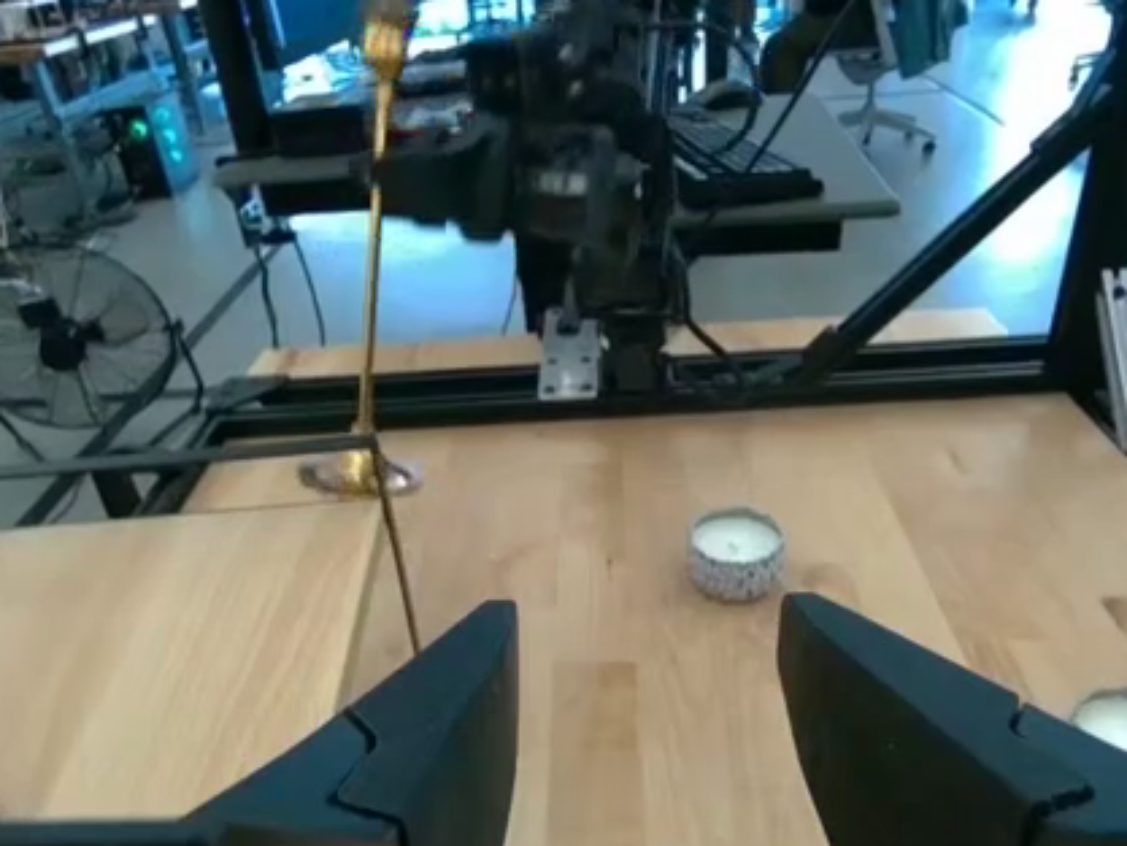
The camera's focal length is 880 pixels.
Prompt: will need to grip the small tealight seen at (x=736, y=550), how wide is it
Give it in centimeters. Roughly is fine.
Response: Roughly 6 centimeters.

